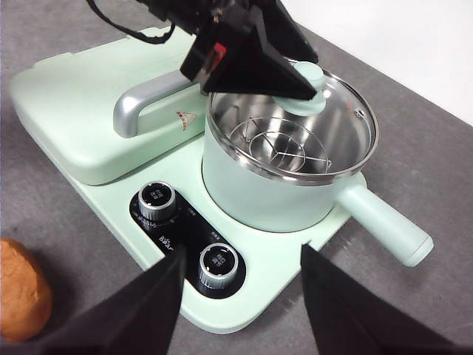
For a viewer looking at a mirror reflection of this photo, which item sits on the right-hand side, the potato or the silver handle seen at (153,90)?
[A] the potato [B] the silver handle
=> A
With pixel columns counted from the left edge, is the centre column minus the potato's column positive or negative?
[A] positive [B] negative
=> A
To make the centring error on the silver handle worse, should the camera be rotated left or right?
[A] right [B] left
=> A
